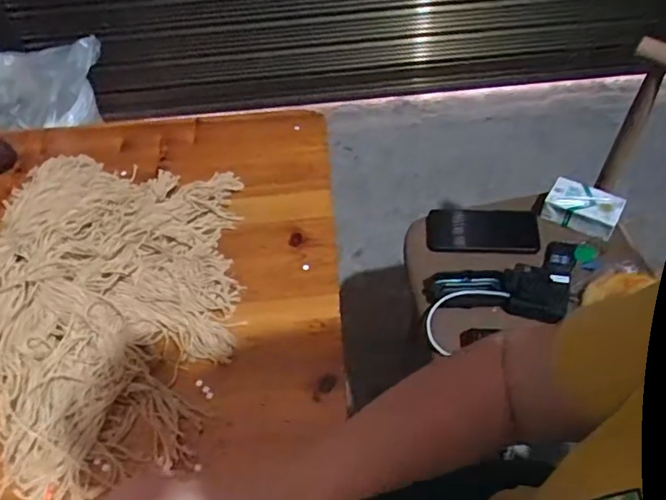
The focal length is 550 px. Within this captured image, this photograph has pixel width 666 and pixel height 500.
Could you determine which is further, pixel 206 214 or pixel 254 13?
pixel 254 13

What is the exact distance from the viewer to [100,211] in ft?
1.711

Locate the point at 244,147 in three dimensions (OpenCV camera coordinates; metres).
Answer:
(-0.095, -0.110, 0.595)

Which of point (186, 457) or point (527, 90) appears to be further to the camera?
point (527, 90)

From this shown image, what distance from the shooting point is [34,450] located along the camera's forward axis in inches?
15.82

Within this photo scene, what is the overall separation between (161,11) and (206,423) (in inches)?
55.36

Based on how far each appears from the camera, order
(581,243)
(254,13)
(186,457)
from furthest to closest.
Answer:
(254,13) > (581,243) > (186,457)

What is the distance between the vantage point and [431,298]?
0.815m

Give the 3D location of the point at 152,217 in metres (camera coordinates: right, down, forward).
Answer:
(-0.169, -0.030, 0.519)

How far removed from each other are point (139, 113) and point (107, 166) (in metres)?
1.198

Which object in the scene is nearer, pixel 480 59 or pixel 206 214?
pixel 206 214

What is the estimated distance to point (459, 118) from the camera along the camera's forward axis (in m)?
1.667

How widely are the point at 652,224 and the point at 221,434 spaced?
1.187m

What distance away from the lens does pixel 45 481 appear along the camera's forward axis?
39.6cm

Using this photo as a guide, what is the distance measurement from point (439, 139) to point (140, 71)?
89.6cm

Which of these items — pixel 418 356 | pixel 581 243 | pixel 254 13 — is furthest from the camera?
pixel 254 13

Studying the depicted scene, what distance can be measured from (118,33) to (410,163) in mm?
900

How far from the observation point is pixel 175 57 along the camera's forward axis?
5.225 feet

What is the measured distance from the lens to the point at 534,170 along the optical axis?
1655 millimetres

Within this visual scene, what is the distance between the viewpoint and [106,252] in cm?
48.9

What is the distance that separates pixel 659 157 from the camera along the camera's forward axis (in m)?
1.231

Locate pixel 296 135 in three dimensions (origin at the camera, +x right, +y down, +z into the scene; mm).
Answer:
(-39, -125, 602)

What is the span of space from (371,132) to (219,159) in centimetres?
110.2
